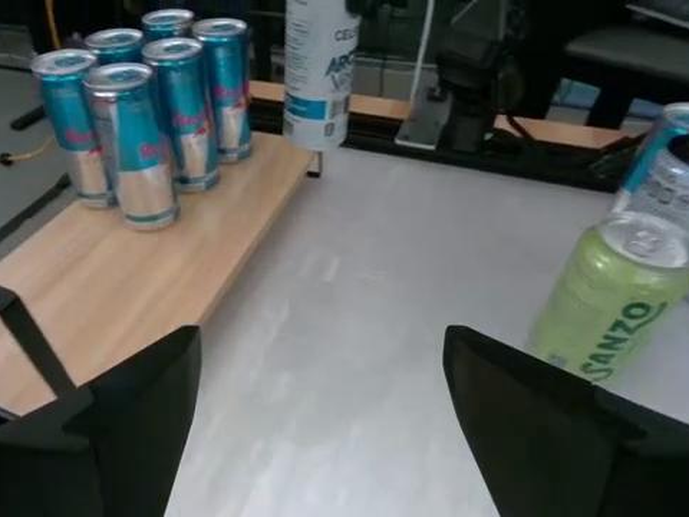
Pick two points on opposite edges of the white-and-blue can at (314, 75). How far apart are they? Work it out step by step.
True size: about 5.5 cm
Edges: (285, 75), (353, 77)
Size in the image = sqrt((353 - 285)^2 + (77 - 75)^2) = 68 px
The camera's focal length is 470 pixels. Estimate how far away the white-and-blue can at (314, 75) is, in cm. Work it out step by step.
Distance = focal length * true size / size in the image = 470 * 5.5 / 68 = 38.0 cm
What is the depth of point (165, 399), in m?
0.082
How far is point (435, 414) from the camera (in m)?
0.330
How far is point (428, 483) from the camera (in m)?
0.295
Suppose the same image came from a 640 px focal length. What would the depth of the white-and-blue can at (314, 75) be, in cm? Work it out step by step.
Distance = focal length * true size / size in the image = 640 * 5.5 / 68 = 51.8 cm
